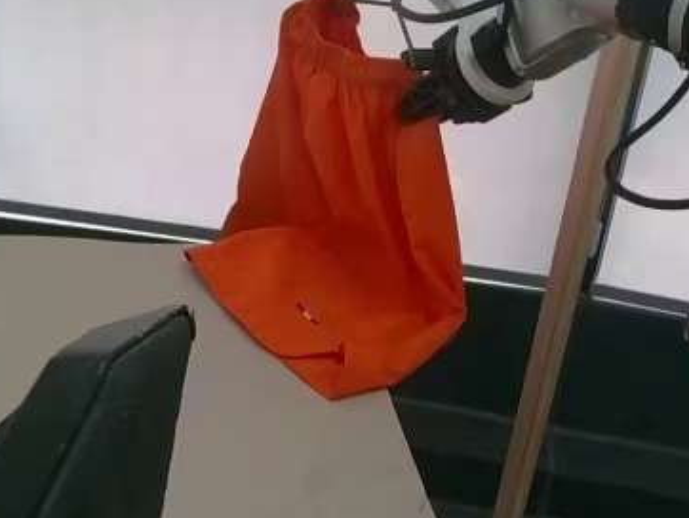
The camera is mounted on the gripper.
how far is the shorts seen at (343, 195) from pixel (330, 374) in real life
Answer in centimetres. 17.8 centimeters
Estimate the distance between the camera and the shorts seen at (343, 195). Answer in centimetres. 62.4 centimeters
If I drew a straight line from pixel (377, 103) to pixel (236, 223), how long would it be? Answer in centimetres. 20.8 centimeters
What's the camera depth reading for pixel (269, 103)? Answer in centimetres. 66.4 centimeters
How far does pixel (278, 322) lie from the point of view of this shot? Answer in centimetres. 56.0 centimeters
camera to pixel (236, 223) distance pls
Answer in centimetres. 72.5 centimeters
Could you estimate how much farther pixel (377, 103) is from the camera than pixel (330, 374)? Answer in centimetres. 8.3 centimeters
